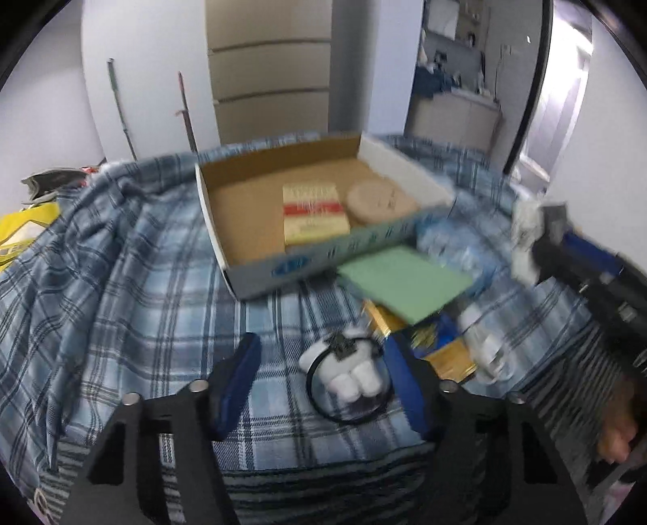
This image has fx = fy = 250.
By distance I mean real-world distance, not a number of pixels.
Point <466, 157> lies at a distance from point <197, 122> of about 1.536 m.
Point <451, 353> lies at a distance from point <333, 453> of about 0.100 m.
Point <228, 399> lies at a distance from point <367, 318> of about 0.122 m.
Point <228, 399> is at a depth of 0.070 m.
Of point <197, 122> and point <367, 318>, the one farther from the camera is point <197, 122>.
